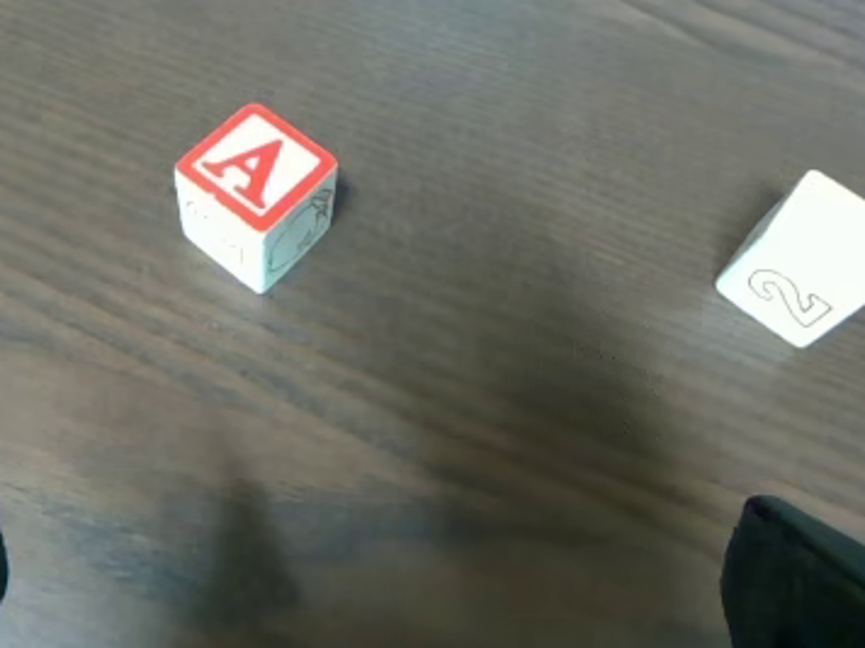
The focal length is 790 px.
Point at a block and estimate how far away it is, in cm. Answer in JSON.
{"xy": [820, 253], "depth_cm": 20.1}
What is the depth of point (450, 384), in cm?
20.4
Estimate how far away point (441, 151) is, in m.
0.243
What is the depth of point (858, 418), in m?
0.211
